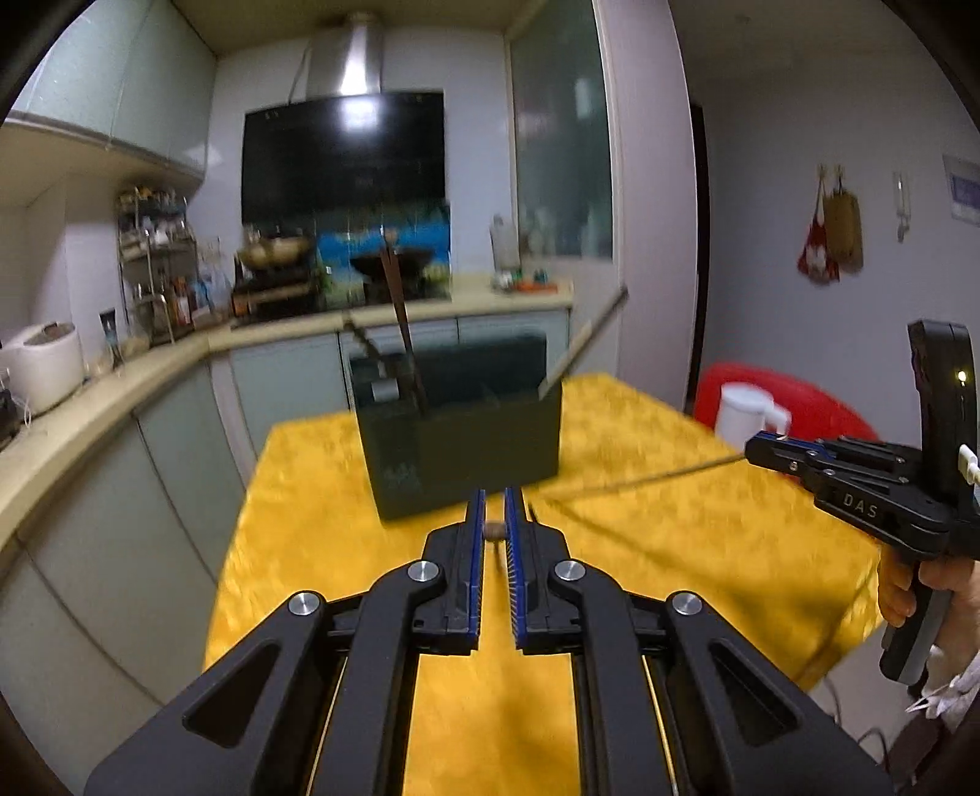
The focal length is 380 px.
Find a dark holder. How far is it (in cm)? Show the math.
Position in the image: (488, 432)
Opposite edges: (361, 439), (560, 411)
Apparent size = √((560 - 361)² + (439 - 411)²) = 201 px
Physical size ≈ 20.5 cm
Depth = focal length × physical size / apparent size = 380 × 20.5 / 201 = 38.8 cm
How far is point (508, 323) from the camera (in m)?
1.19
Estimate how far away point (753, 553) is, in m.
0.29
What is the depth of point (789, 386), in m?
0.72
